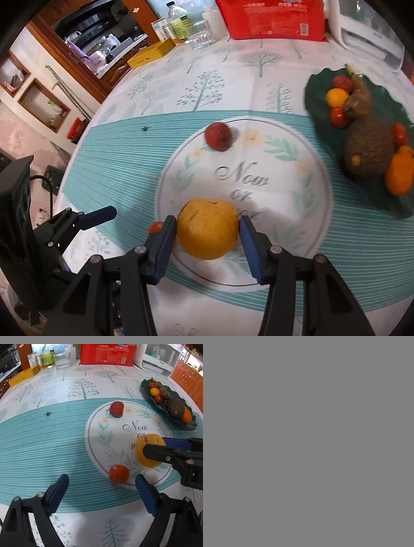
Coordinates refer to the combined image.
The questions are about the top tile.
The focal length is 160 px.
1. I'd like to know the width of the red lychee-like fruit at x=219, y=136.
32 mm
2. Please compute the straight-line distance between the dark green leaf-shaped dish at x=318, y=95 and the orange at x=208, y=228.
207 mm
3. Which object lies further away from the lens, the dark green leaf-shaped dish at x=318, y=95 or the orange at x=208, y=228?
the dark green leaf-shaped dish
4. Need depth of the red lychee-like fruit at x=219, y=136 from the camera.
167 mm
